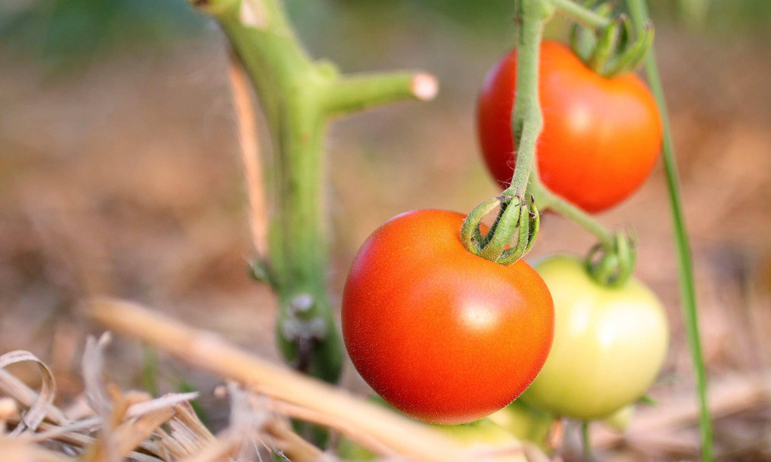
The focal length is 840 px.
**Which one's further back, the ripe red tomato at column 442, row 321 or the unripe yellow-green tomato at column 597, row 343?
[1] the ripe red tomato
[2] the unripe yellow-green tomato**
[2]

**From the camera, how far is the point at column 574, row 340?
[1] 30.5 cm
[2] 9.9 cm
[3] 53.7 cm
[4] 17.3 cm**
[1]

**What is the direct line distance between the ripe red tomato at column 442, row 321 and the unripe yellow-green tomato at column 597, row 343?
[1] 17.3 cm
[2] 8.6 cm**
[2]

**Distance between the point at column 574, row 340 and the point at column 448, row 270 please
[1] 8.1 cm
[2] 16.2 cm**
[1]

